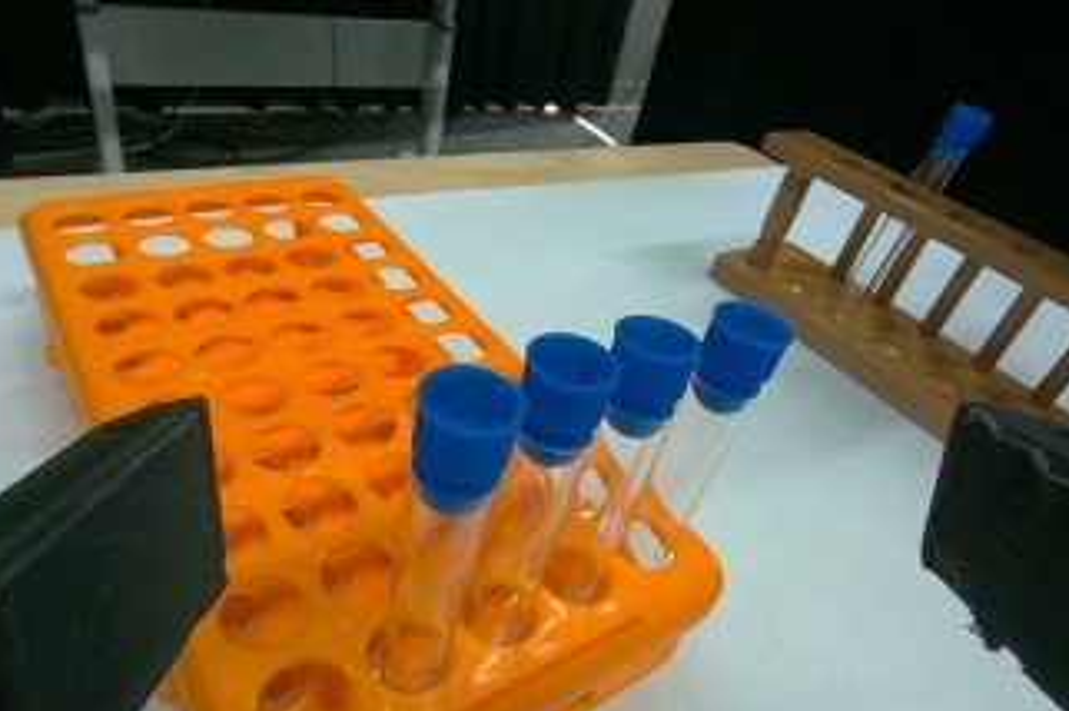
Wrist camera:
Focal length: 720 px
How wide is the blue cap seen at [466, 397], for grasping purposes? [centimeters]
1.4 centimeters
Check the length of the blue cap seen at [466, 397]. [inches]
0.9 inches
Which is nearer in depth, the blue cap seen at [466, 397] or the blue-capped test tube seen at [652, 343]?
the blue cap
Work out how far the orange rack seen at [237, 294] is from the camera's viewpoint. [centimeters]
23.9 centimeters
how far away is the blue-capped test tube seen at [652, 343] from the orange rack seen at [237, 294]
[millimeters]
158 millimeters
